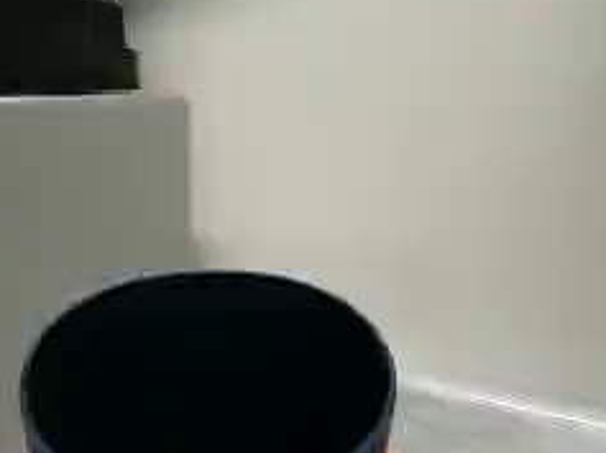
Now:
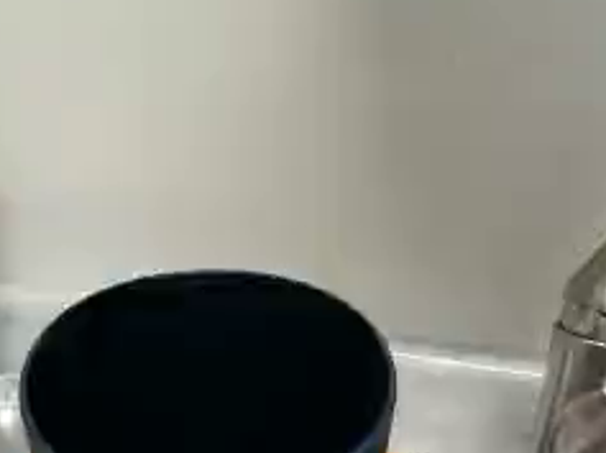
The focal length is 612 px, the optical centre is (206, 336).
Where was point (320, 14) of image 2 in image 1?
[597, 87]
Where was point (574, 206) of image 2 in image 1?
out of view
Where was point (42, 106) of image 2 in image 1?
[281, 164]
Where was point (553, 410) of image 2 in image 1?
out of view
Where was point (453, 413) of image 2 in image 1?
out of view
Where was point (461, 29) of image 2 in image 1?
out of view
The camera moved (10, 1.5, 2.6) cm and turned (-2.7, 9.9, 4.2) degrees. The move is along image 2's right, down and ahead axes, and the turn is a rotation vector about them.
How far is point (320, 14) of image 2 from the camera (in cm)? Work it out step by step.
In image 1: (597, 87)
Lens distortion: small
With the camera's turn undone = (597, 87) rotated by (2.7, -9.9, -4.2) degrees = (450, 53)
Parallax in x = 450 - 320 = 130 px
Pixels from centre = 450 - 206 = 244 px
Depth = (focal length · move right - pixels from centre · move ahead) / parallax = (612 · 10 - 244 · 2.6) / 130 = (6120 - 634.4) / 130 = 5485.6 / 130 = 42.2 cm
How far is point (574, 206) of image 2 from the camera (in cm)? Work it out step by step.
In image 1: out of view, so can't triangulate
Depth ≈ 40.6 cm
